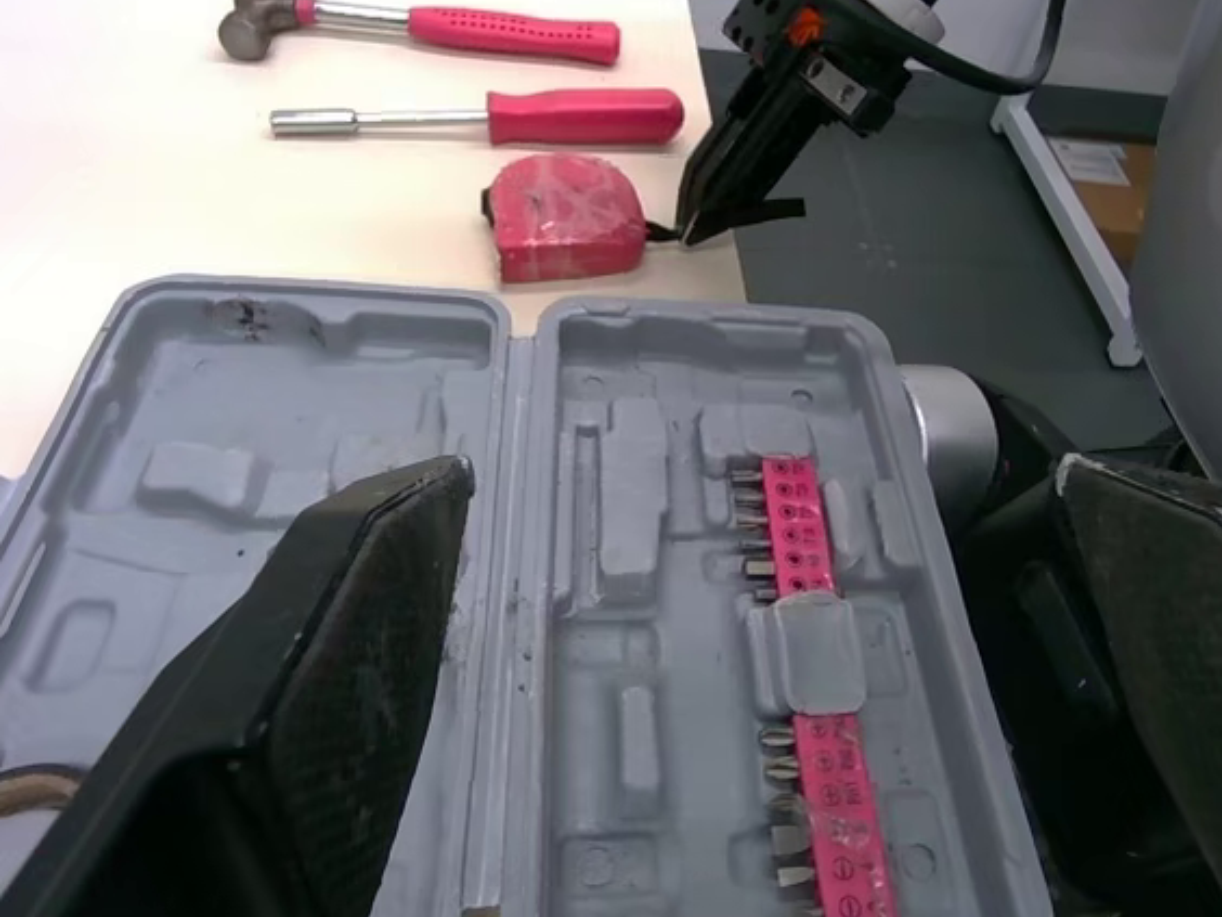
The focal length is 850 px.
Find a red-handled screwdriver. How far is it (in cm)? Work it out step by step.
Location: (570, 115)
Edge pixels: (271, 117), (681, 117)
Apparent size = 681 − 271 = 410 px
Real size ≈ 17.6 cm
Distance = focal length × real size ÷ apparent size = 850 × 17.6 ÷ 410 = 36.5 cm
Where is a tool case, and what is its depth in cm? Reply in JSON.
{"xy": [594, 779], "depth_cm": 20.2}
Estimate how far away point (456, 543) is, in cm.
9.3
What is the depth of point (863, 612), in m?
0.241
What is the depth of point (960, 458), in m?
0.351
